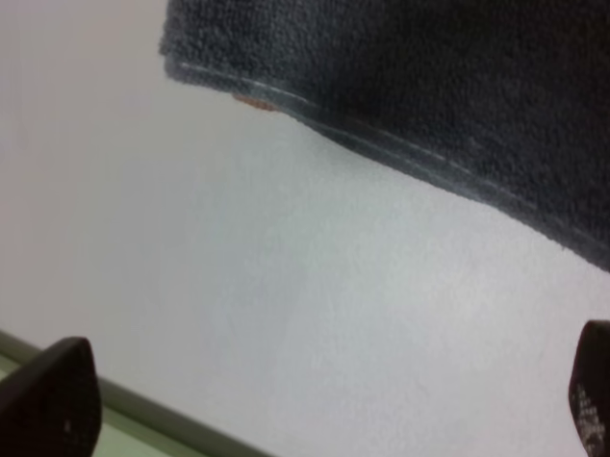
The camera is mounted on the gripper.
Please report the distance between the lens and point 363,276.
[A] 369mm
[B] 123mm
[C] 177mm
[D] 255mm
[C]

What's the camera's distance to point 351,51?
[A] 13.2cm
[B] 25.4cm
[A]

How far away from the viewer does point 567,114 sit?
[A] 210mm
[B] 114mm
[B]

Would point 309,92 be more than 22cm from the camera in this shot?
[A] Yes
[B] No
[B]

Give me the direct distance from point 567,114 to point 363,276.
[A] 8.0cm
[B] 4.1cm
[A]

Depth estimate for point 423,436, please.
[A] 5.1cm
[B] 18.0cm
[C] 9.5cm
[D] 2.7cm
[B]

